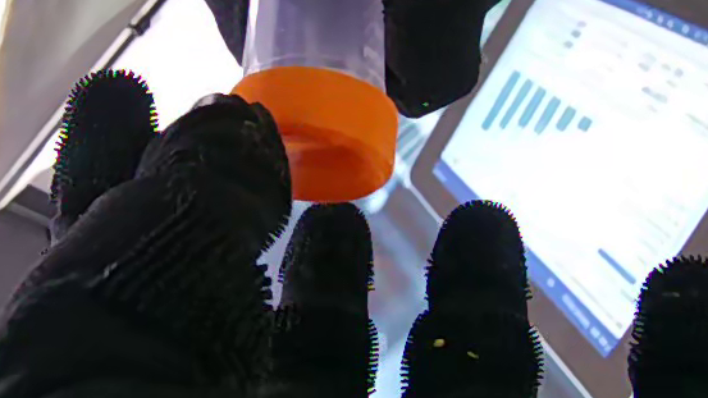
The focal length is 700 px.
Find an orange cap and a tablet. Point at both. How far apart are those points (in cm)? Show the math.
Orange cap: at (332, 110), depth: about 14.0 cm
Tablet: at (645, 117), depth: about 71.5 cm
Offset across the image: about 37.9 cm
Depth offset = 71.5 - 14.0 = 57.5 cm
Straight-line distance = sqrt(offset across the image^2 + depth offset^2) = sqrt(37.9^2 + 57.5^2) = 68.9 cm
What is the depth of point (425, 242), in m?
0.84
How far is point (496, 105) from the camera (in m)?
0.86
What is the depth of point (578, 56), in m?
0.80
